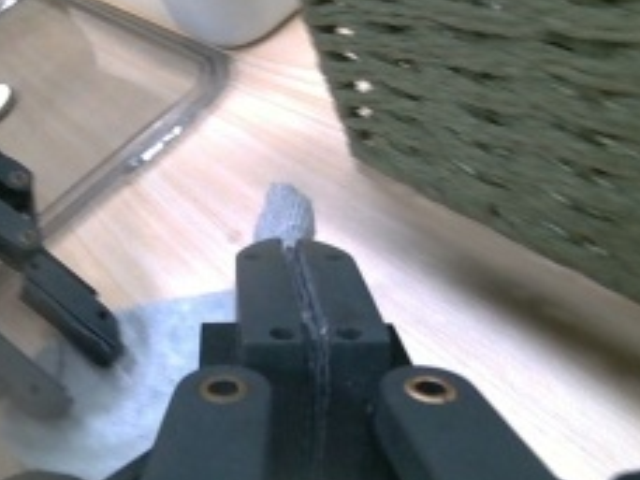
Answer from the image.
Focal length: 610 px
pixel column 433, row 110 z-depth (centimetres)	17.1
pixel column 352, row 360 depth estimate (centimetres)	8.1
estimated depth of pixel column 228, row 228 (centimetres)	22.5
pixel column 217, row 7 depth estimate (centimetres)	28.0
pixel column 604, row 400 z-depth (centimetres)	15.1
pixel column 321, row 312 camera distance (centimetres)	8.8
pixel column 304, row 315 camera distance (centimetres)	9.0
